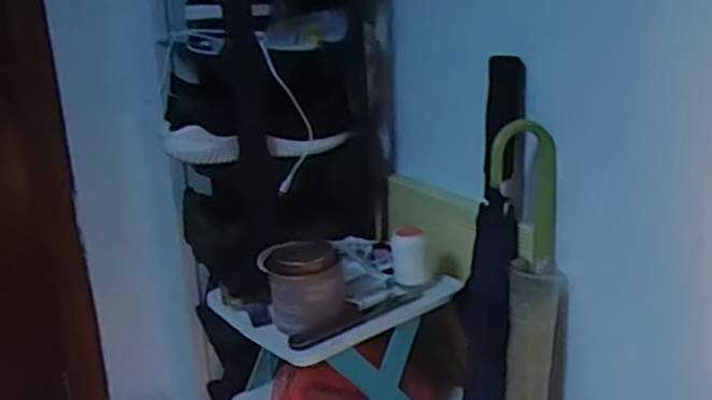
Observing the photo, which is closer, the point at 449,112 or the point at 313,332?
the point at 313,332

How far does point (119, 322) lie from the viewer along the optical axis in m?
1.384

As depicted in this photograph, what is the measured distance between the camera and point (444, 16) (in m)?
1.029

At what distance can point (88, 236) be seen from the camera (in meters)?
1.323

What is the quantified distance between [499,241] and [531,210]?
0.053m

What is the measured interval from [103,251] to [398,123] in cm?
63.0

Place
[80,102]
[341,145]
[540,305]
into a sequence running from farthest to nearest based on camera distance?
1. [80,102]
2. [341,145]
3. [540,305]

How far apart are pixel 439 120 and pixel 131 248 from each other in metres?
0.654

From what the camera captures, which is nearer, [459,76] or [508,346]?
[508,346]

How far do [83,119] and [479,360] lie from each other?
82.9 cm

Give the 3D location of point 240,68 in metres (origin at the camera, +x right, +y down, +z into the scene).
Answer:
(-0.145, -0.165, 0.903)

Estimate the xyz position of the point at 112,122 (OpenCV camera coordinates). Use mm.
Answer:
(-446, -143, 1319)

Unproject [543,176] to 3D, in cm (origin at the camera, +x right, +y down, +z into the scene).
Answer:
(21.3, -2.6, 81.9)

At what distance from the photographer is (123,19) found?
1399 mm

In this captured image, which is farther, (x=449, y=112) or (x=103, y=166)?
(x=103, y=166)

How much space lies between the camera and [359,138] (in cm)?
107.3

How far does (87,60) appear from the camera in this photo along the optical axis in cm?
132.7

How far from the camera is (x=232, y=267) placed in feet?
3.285

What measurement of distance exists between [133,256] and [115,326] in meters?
0.144

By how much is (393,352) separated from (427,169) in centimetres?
32.2

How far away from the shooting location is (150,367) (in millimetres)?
1423

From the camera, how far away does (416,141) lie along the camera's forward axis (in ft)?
3.540

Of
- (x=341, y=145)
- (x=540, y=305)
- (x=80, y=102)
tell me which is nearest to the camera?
(x=540, y=305)
